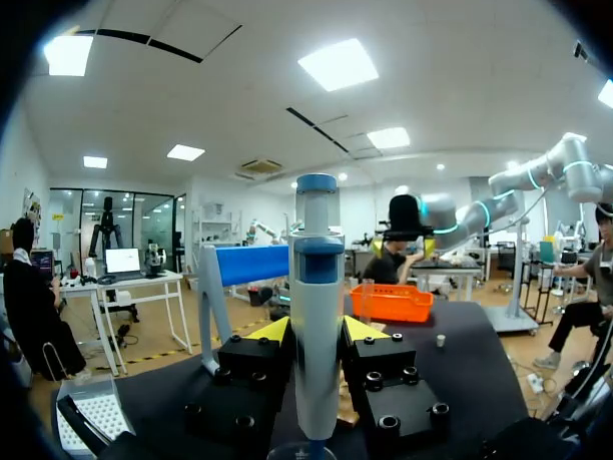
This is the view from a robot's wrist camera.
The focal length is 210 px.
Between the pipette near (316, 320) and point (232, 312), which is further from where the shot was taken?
Point (232, 312), I'd say.
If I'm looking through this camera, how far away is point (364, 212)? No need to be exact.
Its depth is about 567 cm.
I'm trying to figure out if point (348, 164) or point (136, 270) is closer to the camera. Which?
The closer one is point (136, 270).
